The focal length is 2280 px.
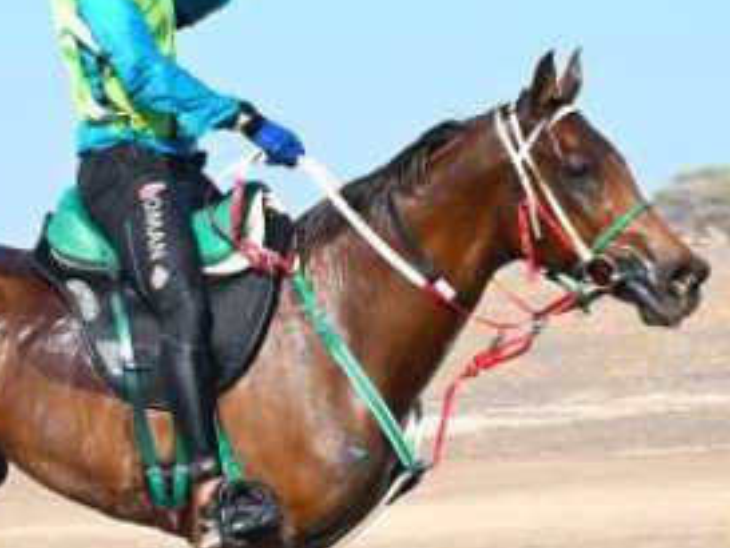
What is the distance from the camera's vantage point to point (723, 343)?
103 ft

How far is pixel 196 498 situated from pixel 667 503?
10295 millimetres

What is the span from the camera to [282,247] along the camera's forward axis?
7.80m

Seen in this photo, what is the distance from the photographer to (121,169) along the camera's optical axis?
7.73 m

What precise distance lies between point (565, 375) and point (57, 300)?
21.9 metres

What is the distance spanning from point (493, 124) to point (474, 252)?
434 mm

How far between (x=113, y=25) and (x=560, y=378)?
22356 millimetres

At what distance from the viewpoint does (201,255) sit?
765 cm

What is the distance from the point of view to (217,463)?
7.49m

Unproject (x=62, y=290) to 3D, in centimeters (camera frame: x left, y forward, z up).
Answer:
(107, 805, -6)

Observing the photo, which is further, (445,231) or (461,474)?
(461,474)

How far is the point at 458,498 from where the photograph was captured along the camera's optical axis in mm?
18549

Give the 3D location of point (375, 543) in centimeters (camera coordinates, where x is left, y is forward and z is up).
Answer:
(-7, 1587, -187)

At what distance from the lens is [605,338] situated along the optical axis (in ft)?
107

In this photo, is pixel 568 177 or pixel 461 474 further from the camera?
pixel 461 474

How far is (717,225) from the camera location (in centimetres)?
7342

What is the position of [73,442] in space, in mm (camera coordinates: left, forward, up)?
(1009, 7857, -584)

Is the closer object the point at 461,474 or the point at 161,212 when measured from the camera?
the point at 161,212

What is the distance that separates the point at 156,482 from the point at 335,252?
99 centimetres

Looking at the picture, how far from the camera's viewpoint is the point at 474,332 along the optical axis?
102ft

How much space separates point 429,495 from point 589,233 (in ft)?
38.0
